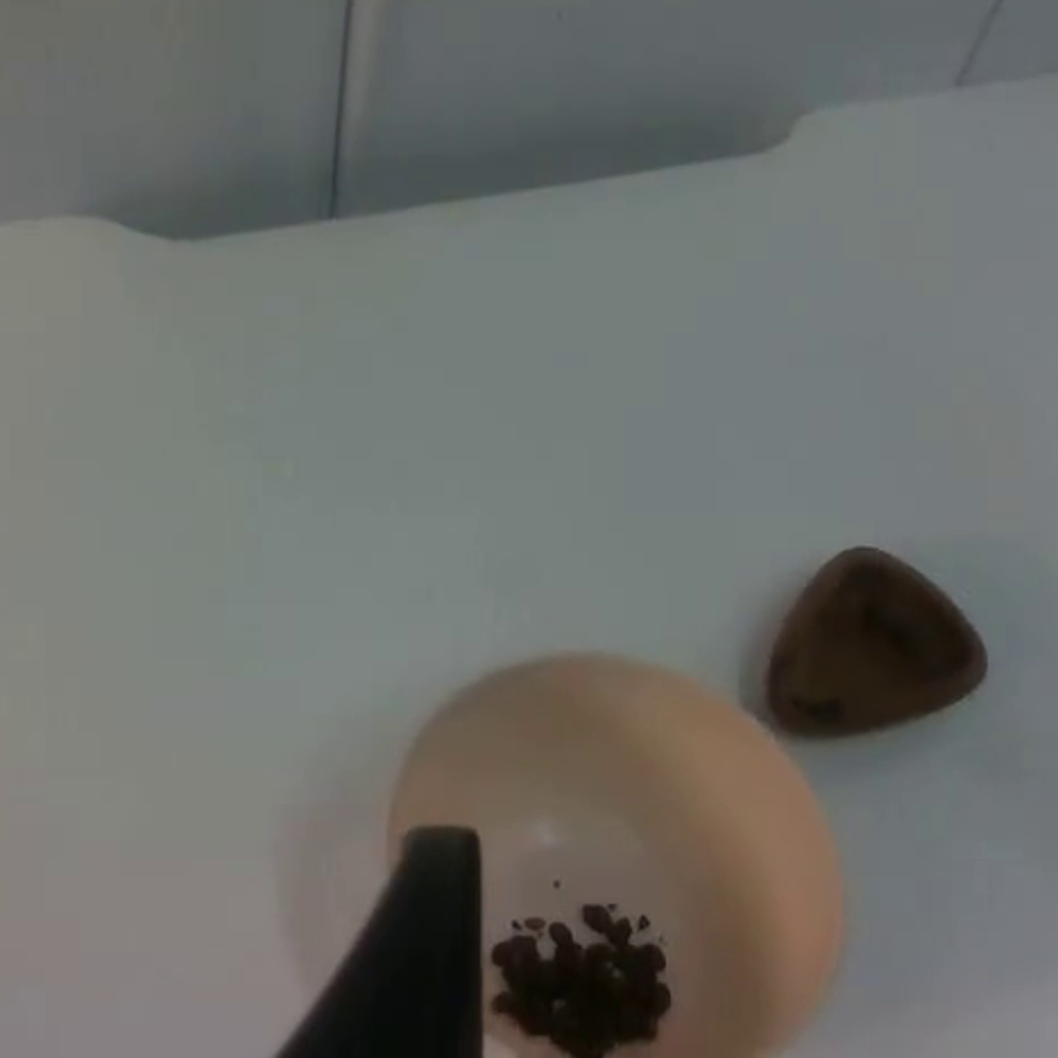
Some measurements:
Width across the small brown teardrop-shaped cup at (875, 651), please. 6.5 cm.
